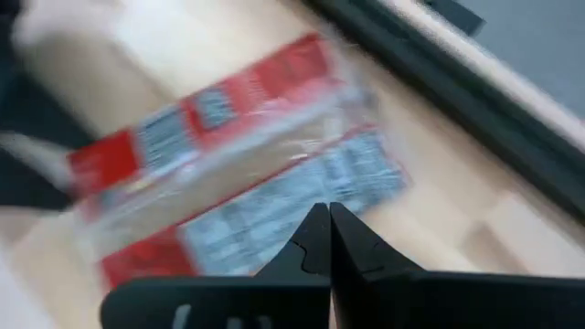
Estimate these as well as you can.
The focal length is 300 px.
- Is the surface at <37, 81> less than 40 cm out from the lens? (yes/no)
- yes
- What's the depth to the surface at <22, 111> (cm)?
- about 16 cm
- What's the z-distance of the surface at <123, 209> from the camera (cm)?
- about 16 cm
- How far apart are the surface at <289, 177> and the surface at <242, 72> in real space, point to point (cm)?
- about 6 cm
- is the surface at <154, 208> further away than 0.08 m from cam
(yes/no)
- yes
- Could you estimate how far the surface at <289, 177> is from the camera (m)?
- about 0.15 m
